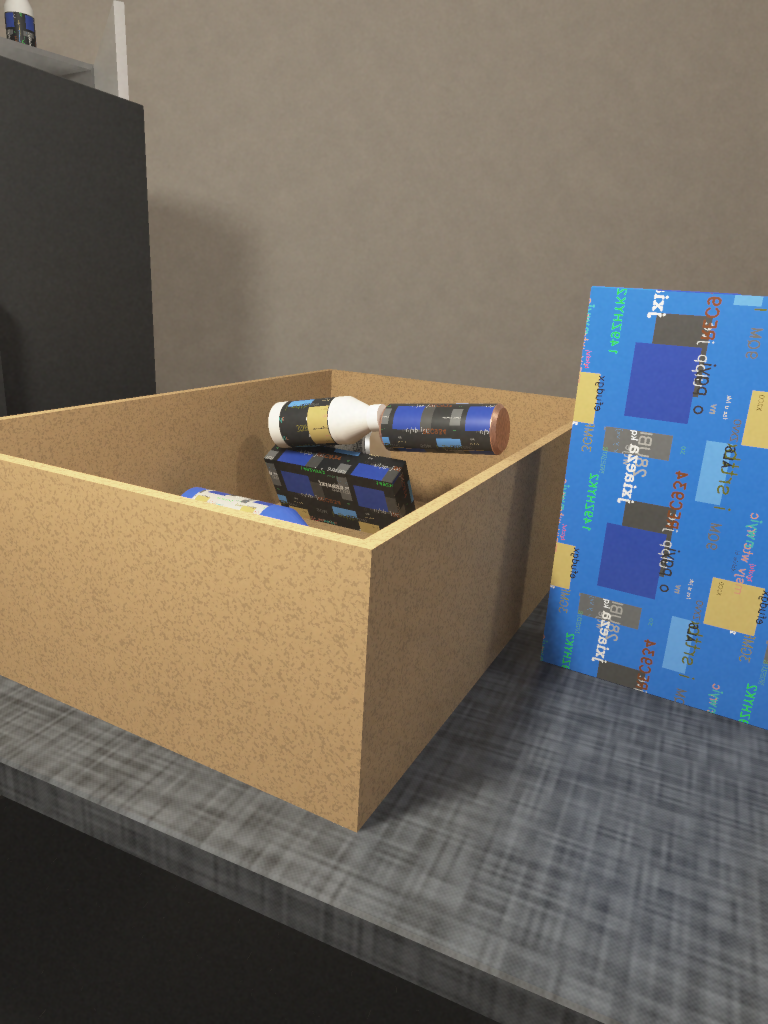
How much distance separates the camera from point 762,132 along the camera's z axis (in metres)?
3.009

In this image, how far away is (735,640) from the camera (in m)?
0.513

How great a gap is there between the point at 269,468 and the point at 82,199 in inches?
13.91

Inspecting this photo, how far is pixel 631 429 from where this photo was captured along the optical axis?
51.4 cm

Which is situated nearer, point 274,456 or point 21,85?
point 21,85

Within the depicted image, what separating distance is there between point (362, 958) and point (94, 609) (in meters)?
0.260

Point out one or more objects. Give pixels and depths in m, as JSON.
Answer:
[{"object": "box", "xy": [341, 486], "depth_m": 0.828}, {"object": "can", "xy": [445, 428], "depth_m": 0.738}]

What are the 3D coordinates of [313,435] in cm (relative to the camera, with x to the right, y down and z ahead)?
(-8.0, -8.7, 80.8)

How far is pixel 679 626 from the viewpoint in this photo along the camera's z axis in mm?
531

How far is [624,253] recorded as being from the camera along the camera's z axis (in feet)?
10.053

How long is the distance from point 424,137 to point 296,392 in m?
2.259

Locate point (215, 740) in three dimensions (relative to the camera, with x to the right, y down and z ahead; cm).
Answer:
(-10.3, 14.0, 43.7)

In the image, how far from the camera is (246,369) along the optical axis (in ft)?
9.610

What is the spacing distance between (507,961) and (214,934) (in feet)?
3.550

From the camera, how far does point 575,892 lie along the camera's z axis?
369 mm

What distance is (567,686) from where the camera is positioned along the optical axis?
0.560m

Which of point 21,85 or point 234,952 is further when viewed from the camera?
point 234,952

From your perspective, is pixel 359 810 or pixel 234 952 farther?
pixel 234 952
